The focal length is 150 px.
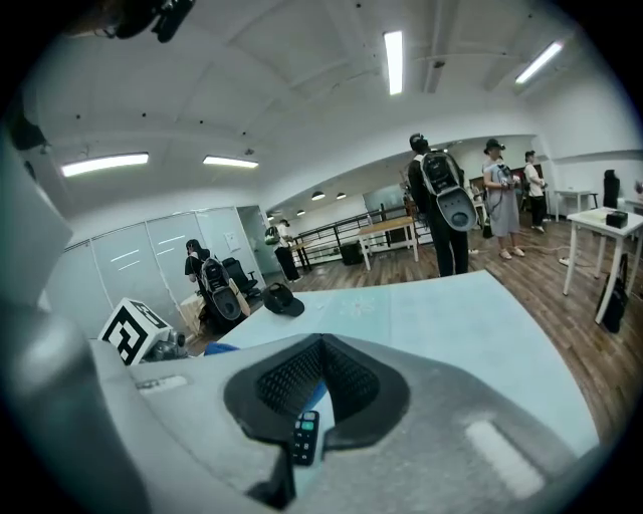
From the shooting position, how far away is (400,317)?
45.4 cm

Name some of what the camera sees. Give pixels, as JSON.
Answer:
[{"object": "calculator", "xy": [304, 438]}]

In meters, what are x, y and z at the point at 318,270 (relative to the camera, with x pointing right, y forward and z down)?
(-0.131, 3.735, 0.314)

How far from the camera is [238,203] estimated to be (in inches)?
137.93

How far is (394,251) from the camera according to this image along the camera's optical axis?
327.2cm

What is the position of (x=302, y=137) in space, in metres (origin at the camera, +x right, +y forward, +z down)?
(-0.526, 3.121, -2.987)

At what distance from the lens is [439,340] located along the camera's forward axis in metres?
0.31

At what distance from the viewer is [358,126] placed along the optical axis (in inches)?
106.81

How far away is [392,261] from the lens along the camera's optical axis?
2.79m

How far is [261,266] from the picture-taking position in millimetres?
4407

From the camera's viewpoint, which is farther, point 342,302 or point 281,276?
point 281,276

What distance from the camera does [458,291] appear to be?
443 millimetres

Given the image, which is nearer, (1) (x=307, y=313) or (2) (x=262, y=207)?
(1) (x=307, y=313)

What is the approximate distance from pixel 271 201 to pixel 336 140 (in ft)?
7.80

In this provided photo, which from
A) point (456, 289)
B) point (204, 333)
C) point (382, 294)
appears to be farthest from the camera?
point (204, 333)

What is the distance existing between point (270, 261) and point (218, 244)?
1.67 meters

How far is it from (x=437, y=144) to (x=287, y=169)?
3.63 metres

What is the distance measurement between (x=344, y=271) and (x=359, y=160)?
2.53 meters
